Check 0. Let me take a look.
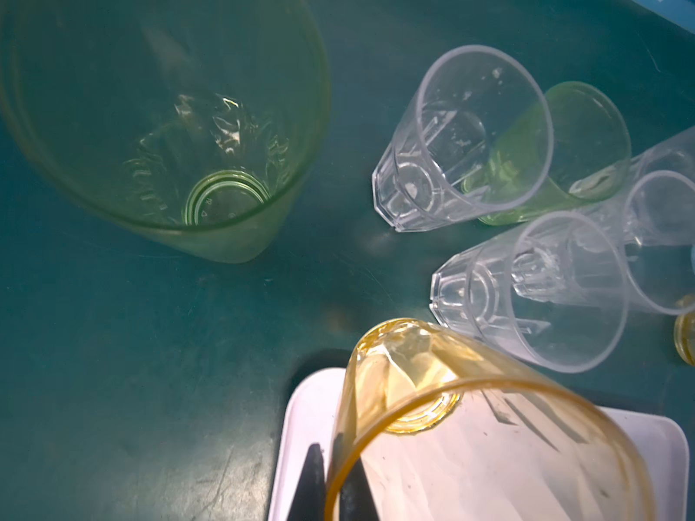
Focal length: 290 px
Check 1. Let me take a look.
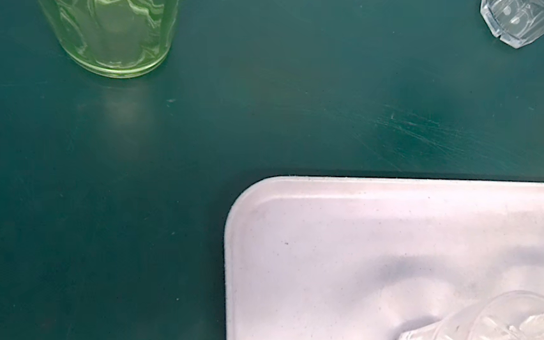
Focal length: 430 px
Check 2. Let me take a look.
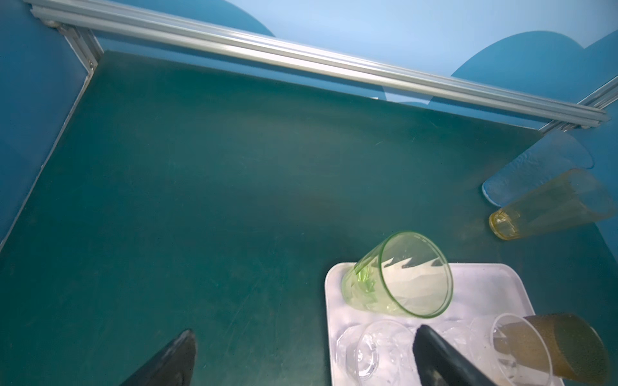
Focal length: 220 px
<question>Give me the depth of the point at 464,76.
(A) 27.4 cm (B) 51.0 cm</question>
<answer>(B)</answer>
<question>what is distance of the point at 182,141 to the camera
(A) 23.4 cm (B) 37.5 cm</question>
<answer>(B)</answer>
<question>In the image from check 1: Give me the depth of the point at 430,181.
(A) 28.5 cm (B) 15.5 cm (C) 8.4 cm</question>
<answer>(A)</answer>
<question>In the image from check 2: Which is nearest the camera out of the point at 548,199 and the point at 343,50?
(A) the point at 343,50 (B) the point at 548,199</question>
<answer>(B)</answer>
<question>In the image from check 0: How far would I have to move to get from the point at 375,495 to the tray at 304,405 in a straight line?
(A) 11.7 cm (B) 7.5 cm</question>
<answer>(A)</answer>
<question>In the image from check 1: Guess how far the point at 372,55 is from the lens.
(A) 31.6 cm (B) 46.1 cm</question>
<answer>(A)</answer>
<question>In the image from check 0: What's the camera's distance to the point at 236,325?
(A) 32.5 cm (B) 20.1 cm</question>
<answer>(B)</answer>
